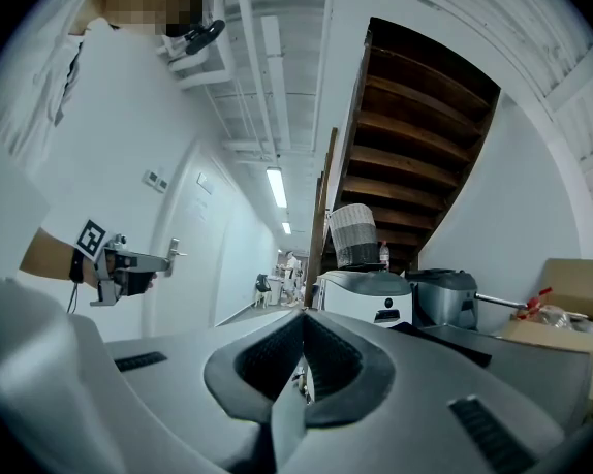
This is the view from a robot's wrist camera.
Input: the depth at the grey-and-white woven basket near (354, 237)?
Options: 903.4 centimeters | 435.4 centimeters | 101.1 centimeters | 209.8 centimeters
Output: 101.1 centimeters
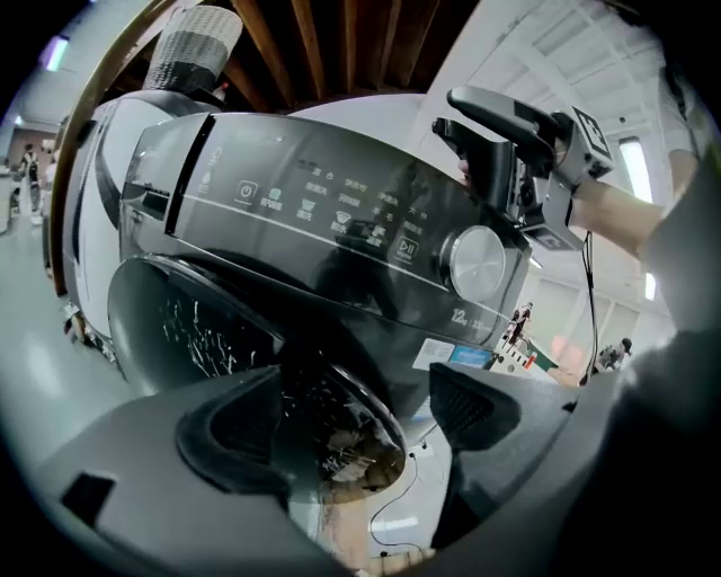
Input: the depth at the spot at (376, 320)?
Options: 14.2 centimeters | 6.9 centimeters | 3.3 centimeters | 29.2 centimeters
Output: 14.2 centimeters
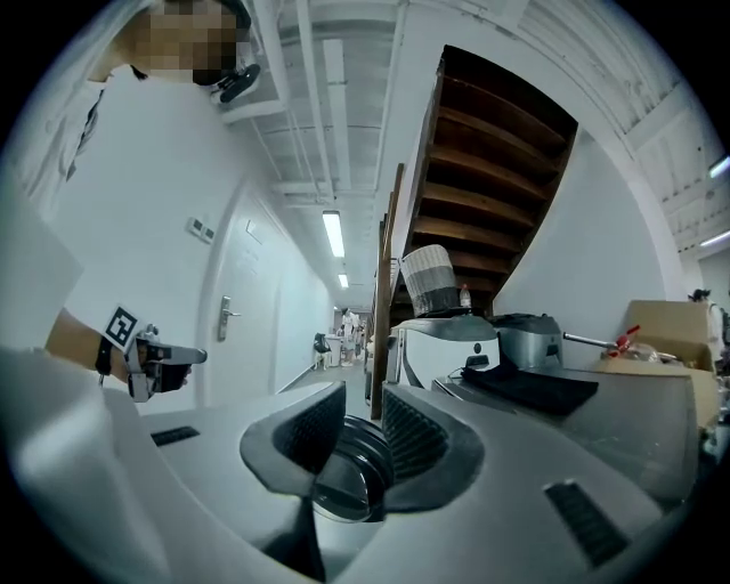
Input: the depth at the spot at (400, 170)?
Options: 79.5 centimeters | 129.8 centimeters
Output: 129.8 centimeters
